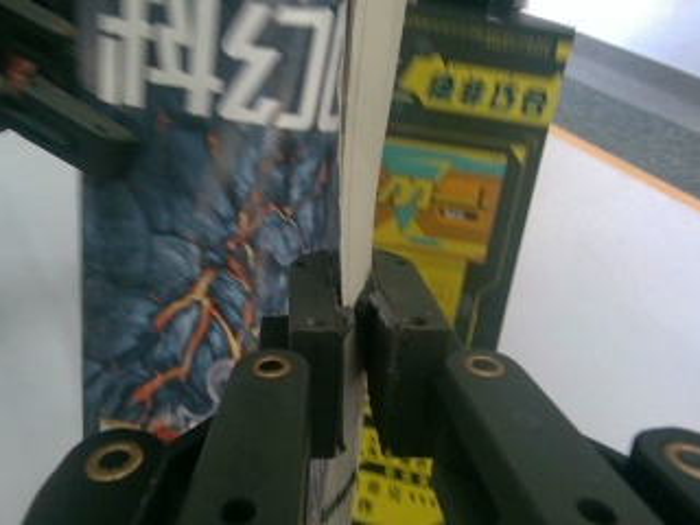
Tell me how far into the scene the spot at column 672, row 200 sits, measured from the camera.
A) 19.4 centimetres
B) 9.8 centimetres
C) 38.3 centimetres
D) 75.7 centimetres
C)
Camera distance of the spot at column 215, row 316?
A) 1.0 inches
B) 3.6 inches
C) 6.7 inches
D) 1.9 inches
C)
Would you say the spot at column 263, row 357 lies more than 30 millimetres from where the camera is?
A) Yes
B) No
A)
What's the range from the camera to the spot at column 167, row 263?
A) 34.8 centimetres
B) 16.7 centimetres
B)
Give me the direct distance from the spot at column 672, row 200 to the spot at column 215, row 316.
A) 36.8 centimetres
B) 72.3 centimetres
A)
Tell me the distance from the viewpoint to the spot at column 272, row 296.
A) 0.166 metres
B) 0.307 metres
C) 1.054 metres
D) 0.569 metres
A)
